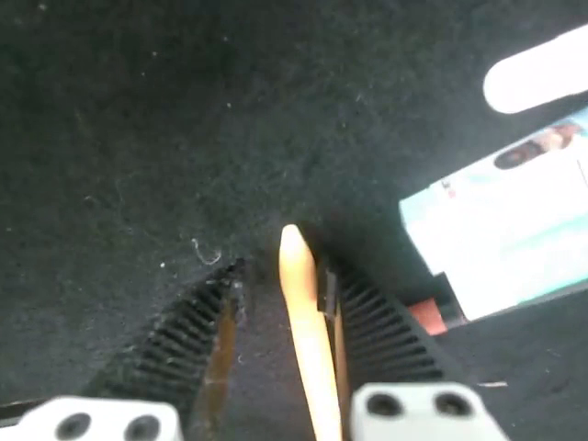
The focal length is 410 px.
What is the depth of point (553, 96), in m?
0.097
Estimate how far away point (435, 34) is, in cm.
9.2
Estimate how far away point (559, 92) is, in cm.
9.6
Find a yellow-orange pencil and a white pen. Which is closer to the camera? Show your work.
Yellow-orange pencil: pixel (303, 322), depth ≈ 12.8 cm
White pen: pixel (542, 74), depth ≈ 9.5 cm
Comparison: 9.5 < 12.8
Closer: white pen
